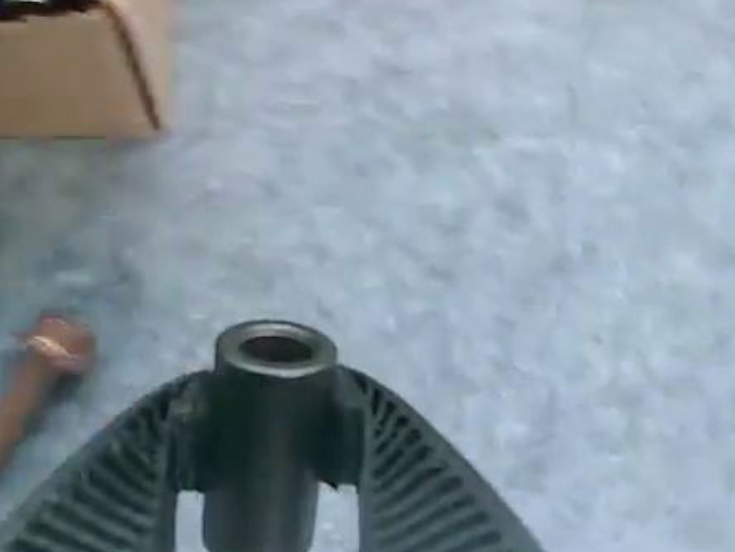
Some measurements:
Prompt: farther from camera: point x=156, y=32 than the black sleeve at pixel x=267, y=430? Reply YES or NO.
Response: YES

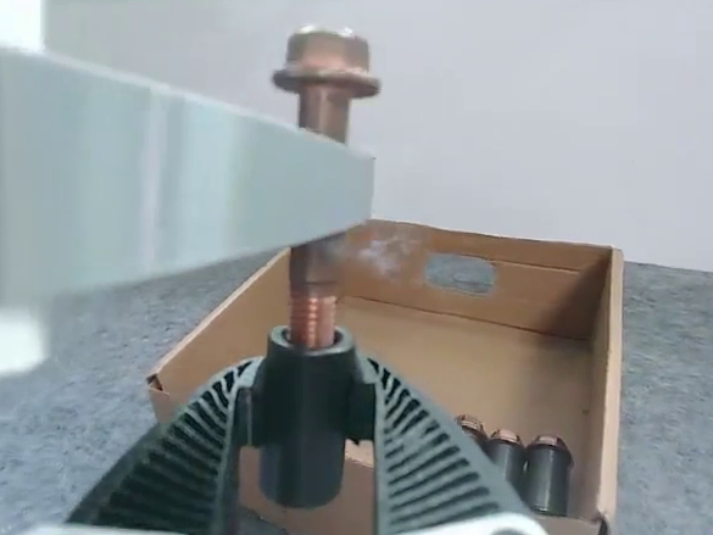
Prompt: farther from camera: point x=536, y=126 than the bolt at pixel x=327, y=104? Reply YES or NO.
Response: YES

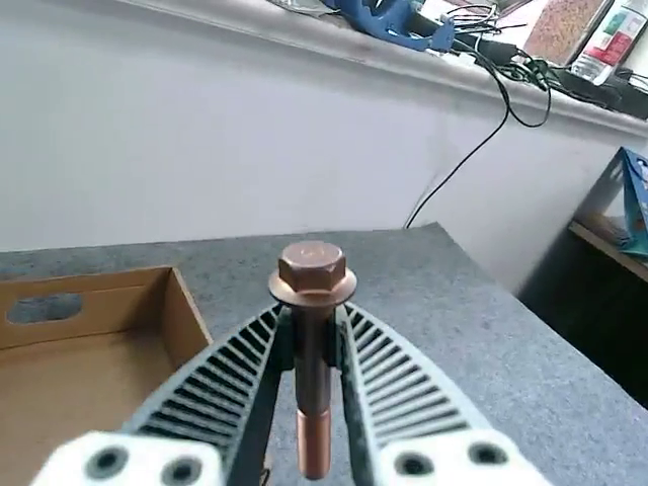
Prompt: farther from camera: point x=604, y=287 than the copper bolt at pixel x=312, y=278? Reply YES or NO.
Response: YES

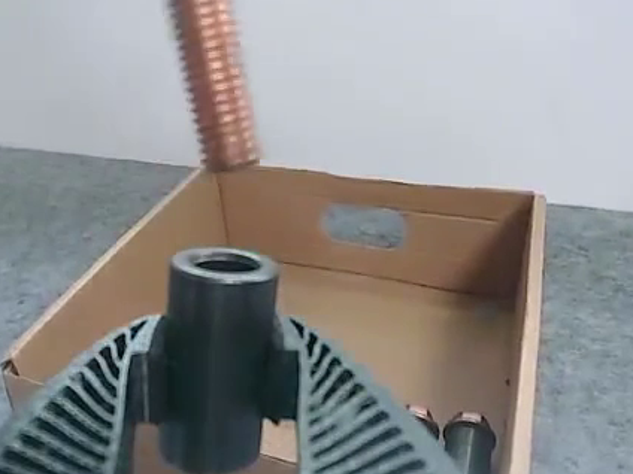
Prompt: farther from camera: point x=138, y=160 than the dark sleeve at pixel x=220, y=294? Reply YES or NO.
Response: YES

